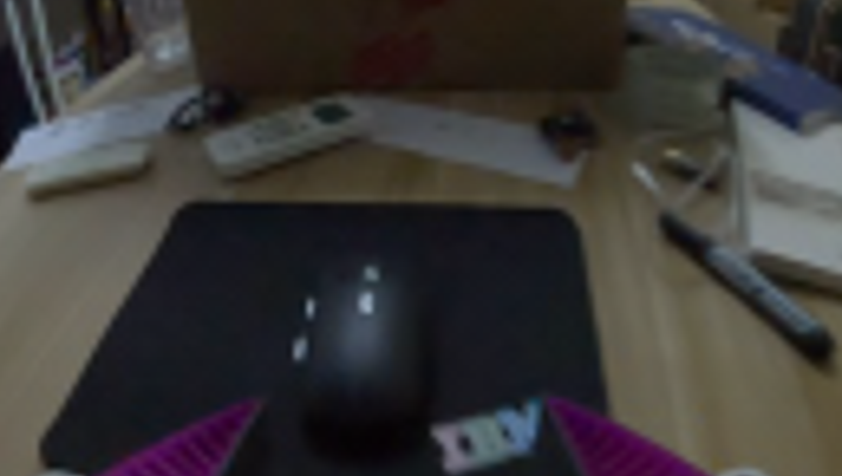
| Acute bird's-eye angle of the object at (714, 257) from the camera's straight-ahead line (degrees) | 26 degrees |
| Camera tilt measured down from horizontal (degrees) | 39 degrees |
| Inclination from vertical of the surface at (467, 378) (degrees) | 90 degrees |
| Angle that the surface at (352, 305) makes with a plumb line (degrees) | 83 degrees |
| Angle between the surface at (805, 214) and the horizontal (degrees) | 1 degree |
